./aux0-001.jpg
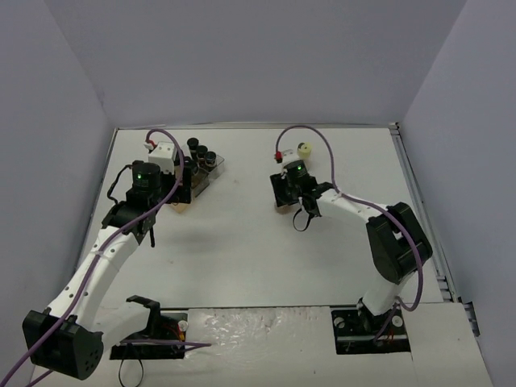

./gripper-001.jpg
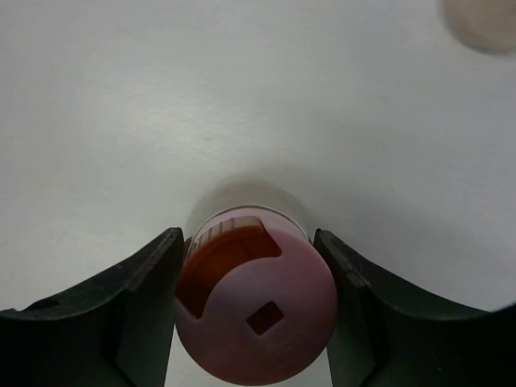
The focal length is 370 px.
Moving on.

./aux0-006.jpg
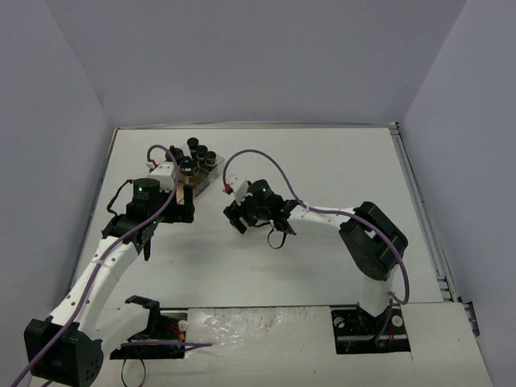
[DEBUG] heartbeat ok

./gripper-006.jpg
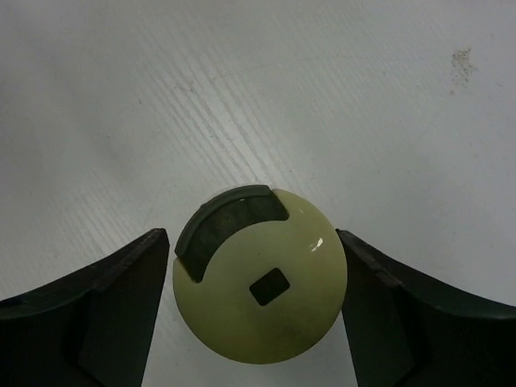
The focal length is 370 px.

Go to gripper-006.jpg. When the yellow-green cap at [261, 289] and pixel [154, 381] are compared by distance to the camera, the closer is the yellow-green cap at [261, 289].
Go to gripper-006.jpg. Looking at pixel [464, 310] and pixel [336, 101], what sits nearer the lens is pixel [464, 310].
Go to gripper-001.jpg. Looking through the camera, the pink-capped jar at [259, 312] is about 0.106 m away.
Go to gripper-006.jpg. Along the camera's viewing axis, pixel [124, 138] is 0.200 m out.
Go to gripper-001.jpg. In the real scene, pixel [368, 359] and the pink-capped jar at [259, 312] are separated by 0.035 m, point to point.
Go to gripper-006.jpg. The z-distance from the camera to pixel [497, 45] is 0.218 m.
